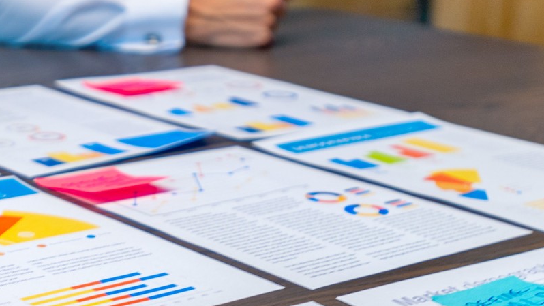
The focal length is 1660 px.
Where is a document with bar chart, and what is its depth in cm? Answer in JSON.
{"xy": [11, 265], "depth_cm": 100.1}
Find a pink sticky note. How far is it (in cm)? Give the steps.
Location: (104, 185)
Edges: (35, 180), (167, 188)
Apparent span = √((167 − 35)² + (188 − 180)²) = 132 px
Actual span ≈ 9.2 cm
Depth = focal length × actual span / apparent span = 1660 × 9.2 / 132 = 115.7 cm
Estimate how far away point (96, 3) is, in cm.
170.7
